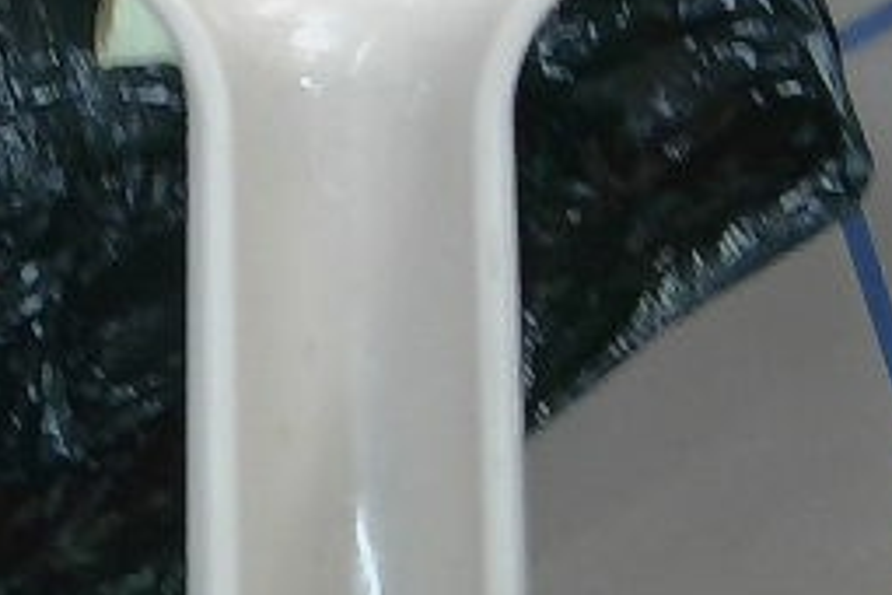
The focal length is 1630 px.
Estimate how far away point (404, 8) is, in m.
0.152
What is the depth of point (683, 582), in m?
0.606
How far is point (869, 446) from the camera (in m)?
0.609
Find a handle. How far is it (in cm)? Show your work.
Position in the image: (351, 383)
Endpoints: (190, 558), (522, 552)
Size in the image = √((522 - 190)² + (558 - 552)²) = 332 px
True size ≈ 2.9 cm
Depth = focal length × true size / size in the image = 1630 × 2.9 / 332 = 14.2 cm
